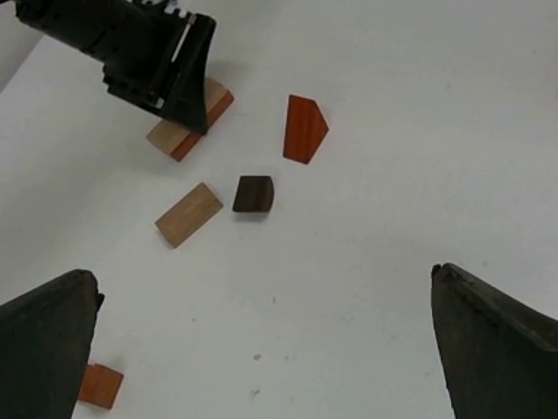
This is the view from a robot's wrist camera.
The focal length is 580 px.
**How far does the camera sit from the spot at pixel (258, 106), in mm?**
About 585 millimetres

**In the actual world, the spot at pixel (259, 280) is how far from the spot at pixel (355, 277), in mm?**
About 81 millimetres

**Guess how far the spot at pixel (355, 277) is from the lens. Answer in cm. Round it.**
About 45 centimetres

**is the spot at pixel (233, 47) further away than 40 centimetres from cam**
Yes

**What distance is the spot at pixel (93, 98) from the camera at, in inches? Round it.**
About 27 inches

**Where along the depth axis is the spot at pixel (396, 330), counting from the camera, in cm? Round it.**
About 42 centimetres

